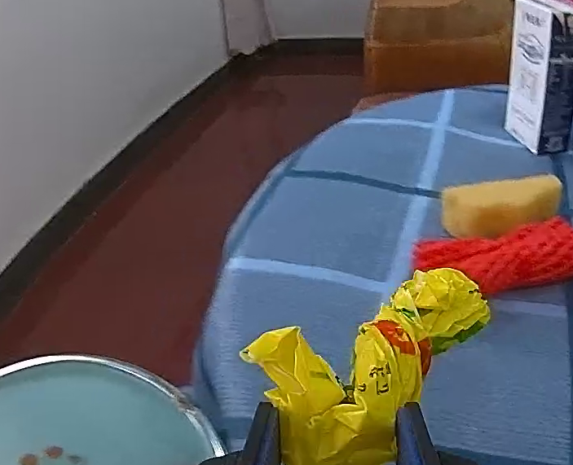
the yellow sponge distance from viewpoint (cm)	29
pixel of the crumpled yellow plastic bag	(369, 379)
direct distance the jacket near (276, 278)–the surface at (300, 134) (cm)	jacket not found
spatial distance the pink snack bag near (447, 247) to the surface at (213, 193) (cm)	can't see any pink snack bag
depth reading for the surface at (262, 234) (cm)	32
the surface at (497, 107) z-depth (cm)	47
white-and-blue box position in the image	(544, 85)
